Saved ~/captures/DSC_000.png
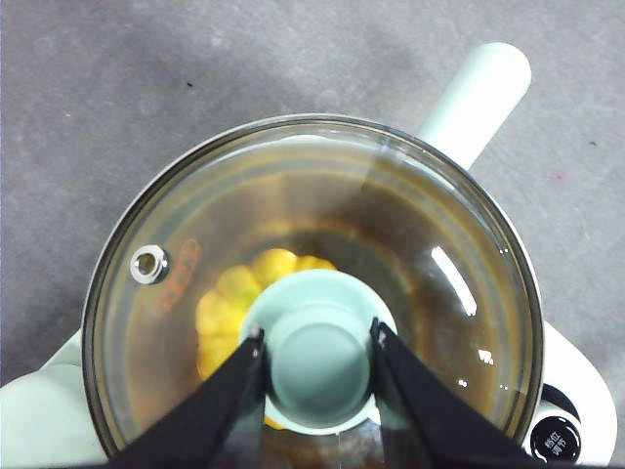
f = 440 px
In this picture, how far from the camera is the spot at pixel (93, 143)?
approx. 30.7 cm
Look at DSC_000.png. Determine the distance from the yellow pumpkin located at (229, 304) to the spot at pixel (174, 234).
approx. 3.2 cm
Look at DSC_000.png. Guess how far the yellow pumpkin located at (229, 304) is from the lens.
approx. 15.6 cm
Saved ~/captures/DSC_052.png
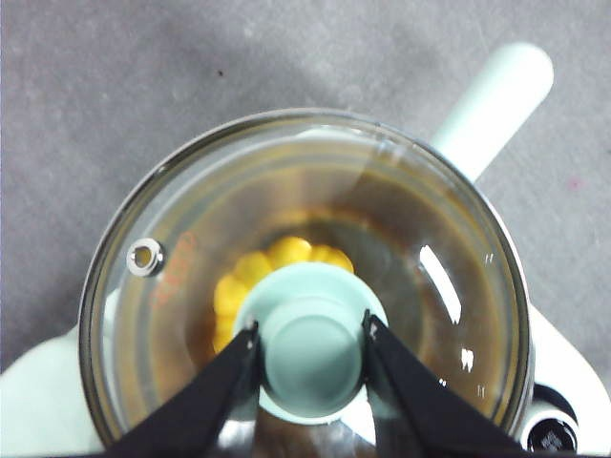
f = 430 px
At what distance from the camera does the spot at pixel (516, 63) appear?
approx. 20.7 cm
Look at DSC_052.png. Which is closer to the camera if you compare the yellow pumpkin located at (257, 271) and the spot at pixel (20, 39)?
the yellow pumpkin located at (257, 271)
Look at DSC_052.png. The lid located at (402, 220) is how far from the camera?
approx. 16.3 cm
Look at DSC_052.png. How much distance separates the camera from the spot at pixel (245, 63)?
approx. 32.5 cm
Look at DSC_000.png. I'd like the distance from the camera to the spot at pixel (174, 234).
approx. 15.9 cm
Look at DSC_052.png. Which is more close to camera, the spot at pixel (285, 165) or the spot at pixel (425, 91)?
the spot at pixel (285, 165)
